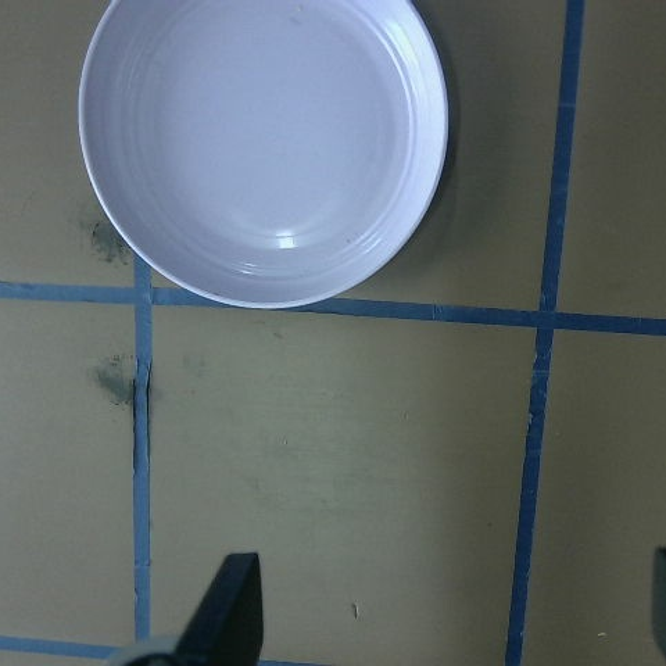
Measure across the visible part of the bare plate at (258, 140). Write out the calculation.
Actual size ≈ 19.7 cm
Edge pixels: (82, 154), (446, 154)
Apparent size = 446 − 82 = 364 px
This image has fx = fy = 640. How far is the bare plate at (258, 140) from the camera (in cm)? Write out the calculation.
Distance = focal length × actual size / apparent size = 640 × 19.7 / 364 = 34.6 cm
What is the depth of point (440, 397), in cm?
38.8
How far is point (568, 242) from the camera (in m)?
0.37
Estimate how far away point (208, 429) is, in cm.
39.7
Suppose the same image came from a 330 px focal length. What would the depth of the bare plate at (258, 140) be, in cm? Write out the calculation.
Distance = focal length × actual size / apparent size = 330 × 19.7 / 364 = 17.9 cm
